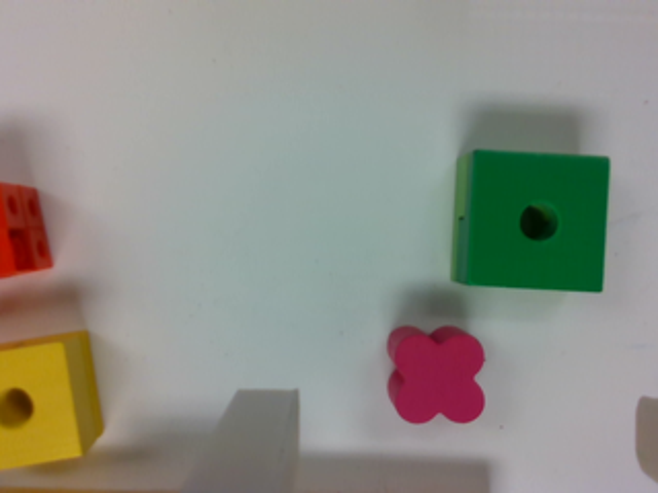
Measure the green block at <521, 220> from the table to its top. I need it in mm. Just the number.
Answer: 29
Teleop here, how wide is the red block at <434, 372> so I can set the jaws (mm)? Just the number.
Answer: 39
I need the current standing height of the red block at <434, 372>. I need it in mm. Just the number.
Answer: 27
